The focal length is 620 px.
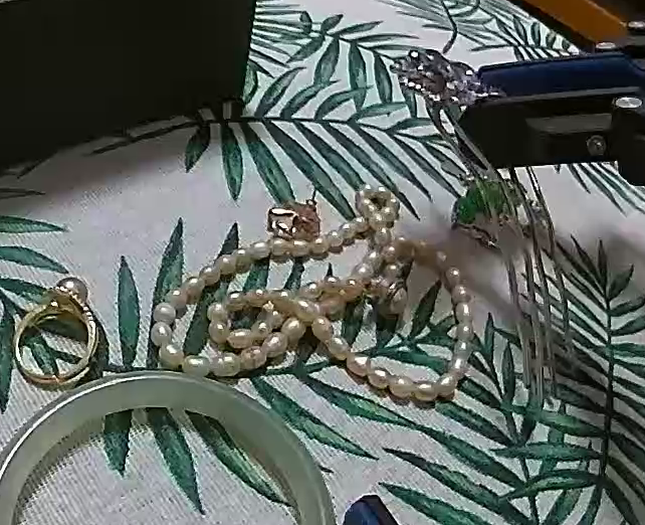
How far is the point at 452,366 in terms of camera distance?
15.7cm

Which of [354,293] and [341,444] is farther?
[354,293]

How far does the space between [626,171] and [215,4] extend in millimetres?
128

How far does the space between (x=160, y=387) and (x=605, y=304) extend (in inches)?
5.99

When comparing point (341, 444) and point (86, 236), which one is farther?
point (86, 236)

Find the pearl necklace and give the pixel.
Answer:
(318, 304)

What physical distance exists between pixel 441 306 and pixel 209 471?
0.273 ft

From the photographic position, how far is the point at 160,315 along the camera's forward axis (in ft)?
0.479

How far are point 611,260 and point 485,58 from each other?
13.5cm

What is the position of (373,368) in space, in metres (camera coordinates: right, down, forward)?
(0.013, 0.025, 0.151)

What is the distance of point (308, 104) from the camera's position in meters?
0.229

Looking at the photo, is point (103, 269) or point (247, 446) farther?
point (103, 269)

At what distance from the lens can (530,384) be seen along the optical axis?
16.6cm

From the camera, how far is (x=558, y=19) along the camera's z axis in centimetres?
110.4

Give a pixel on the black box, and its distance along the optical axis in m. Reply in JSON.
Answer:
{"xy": [37, 62], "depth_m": 0.153}

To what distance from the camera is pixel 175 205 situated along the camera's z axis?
17.6 centimetres

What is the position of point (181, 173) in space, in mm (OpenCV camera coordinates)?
(-42, -28, 186)

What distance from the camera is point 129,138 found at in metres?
0.193

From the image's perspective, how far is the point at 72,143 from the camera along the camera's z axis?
0.595 ft
